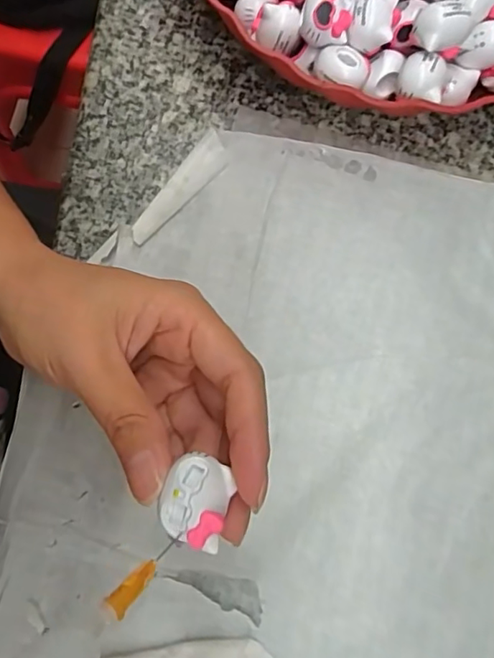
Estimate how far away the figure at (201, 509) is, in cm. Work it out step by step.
Edge pixels: (210, 456), (182, 544)
True span ≈ 2.7 cm
Apparent span = √((210 - 182)² + (544 - 456)²) = 92 px
Focal length ≈ 540 px
Depth = focal length × true span / apparent span = 540 × 2.7 / 92 = 15.8 cm
